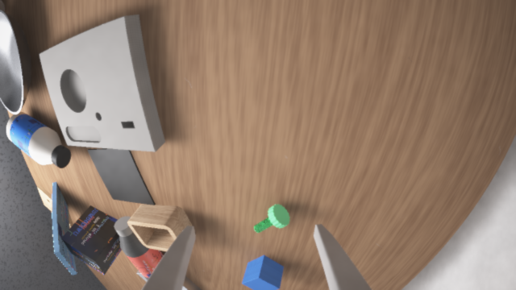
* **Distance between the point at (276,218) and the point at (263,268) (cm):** 10.1 centimetres
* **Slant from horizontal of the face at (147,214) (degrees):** 90°
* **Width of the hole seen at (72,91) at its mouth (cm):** 5.1 centimetres
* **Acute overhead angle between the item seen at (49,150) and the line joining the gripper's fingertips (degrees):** 15°
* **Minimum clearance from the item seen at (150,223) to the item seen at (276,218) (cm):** 9.1 centimetres
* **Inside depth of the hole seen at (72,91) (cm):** 1.4 centimetres
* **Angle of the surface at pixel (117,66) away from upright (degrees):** 90°
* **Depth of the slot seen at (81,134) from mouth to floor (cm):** 0.4 centimetres
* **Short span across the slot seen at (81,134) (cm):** 2.1 centimetres
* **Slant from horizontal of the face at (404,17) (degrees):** 0°
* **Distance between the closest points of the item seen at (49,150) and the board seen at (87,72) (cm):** 0.9 centimetres
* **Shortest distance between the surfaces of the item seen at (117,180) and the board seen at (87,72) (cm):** 0.8 centimetres
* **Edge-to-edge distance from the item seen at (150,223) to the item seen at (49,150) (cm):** 12.3 centimetres
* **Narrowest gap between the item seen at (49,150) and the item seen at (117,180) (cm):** 3.2 centimetres
